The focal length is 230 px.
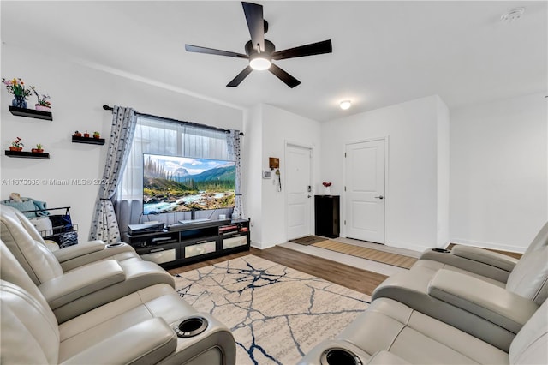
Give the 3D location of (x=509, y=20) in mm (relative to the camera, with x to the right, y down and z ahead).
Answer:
(2110, -1457, 2074)

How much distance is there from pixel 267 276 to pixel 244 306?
72 cm

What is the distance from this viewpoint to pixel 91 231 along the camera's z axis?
2.92 metres

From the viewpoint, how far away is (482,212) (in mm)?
4121

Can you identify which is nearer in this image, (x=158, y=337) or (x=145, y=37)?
(x=158, y=337)

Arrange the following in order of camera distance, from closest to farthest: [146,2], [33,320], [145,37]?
[33,320] → [146,2] → [145,37]

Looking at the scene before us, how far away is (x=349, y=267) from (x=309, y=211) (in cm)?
205

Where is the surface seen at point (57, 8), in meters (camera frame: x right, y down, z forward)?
(-1.86, -1.49, 1.99)

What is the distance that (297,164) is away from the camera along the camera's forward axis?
16.0 feet

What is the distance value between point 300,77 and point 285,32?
0.98 m

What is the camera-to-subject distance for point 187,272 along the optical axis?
298 cm

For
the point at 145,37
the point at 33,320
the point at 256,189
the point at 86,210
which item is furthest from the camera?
the point at 256,189

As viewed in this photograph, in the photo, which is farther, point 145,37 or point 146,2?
point 145,37

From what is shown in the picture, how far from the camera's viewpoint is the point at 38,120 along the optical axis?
2.60 meters

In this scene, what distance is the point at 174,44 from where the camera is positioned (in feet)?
8.00

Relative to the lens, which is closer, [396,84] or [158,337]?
[158,337]

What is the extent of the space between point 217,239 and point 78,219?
174 cm

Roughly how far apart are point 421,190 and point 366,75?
2.13 metres

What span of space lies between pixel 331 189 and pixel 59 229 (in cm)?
450

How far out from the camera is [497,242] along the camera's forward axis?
13.1 feet

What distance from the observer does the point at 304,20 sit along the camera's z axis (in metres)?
2.10

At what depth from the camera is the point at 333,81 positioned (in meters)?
3.30

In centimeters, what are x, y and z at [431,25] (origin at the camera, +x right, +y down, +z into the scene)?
(146, -146, 214)
